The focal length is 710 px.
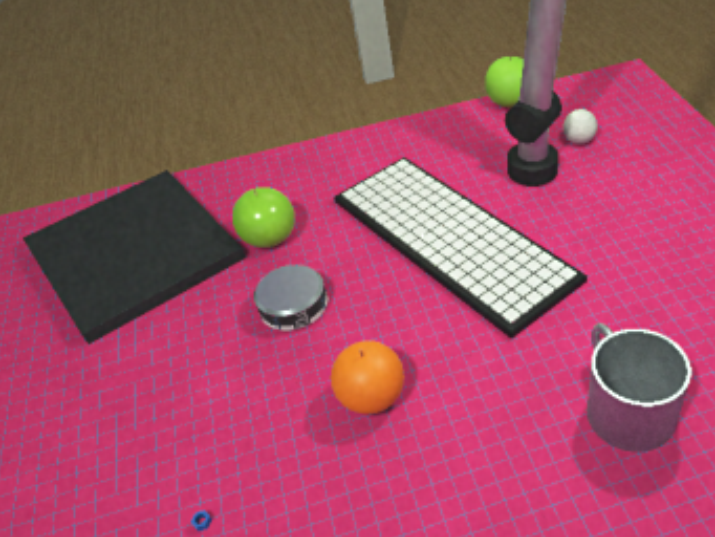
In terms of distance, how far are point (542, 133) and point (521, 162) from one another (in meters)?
0.063

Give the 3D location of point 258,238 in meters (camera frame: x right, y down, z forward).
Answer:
(-0.125, -0.040, 0.945)

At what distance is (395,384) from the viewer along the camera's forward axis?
72.8 centimetres

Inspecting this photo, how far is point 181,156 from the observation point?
2888 millimetres

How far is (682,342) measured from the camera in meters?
0.754

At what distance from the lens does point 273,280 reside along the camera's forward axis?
88.7cm

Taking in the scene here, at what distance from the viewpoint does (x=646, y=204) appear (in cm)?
92.4

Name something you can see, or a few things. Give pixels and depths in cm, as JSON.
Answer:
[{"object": "mug", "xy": [638, 378], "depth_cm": 72.7}, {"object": "keyboard", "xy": [462, 246], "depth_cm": 90.0}, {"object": "box", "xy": [131, 254], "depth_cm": 98.9}, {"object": "can", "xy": [290, 296], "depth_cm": 86.1}]

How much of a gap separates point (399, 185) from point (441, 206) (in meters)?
0.080

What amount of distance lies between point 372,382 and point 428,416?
0.080 metres

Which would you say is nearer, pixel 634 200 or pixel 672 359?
pixel 672 359

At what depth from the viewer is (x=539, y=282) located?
0.834 m

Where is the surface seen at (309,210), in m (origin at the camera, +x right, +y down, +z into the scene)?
(-0.066, -0.083, 1.030)

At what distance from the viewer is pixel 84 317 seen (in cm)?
91.6

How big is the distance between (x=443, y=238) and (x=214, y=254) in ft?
0.987

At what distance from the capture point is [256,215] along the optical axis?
93.4 cm
